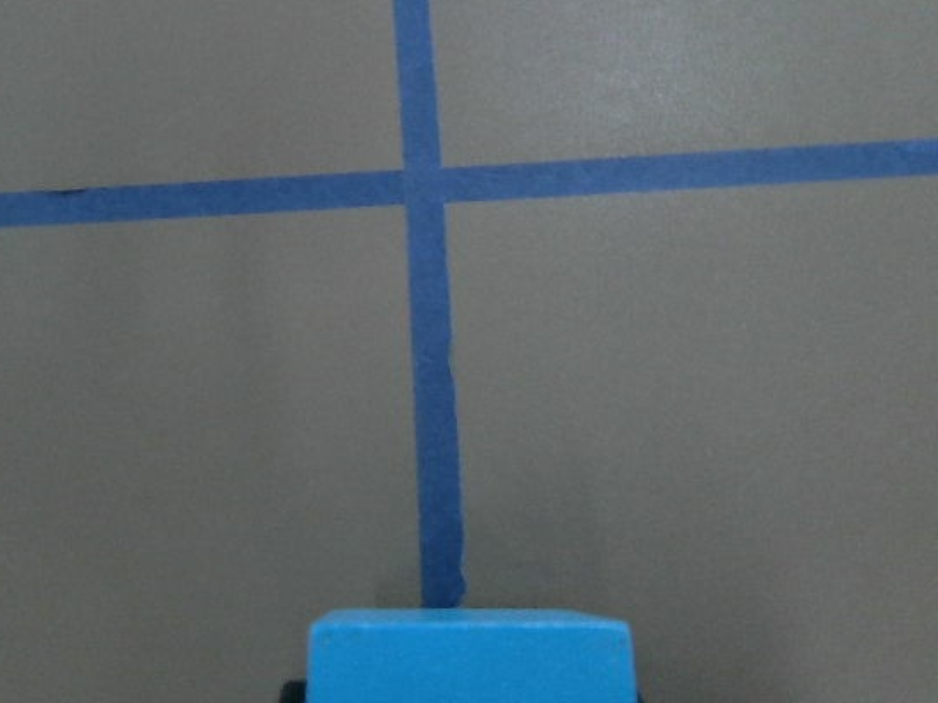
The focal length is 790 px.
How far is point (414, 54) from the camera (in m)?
0.217
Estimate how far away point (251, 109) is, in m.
0.215
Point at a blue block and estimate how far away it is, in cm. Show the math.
Location: (440, 655)
Opposite edges: (310, 656), (631, 656)
Size in the image = 631 - 310 = 321 px
Physical size ~ 5.1 cm
Distance from the camera = focal length * physical size / size in the image = 790 * 5.1 / 321 = 12.6 cm
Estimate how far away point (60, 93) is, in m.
0.220
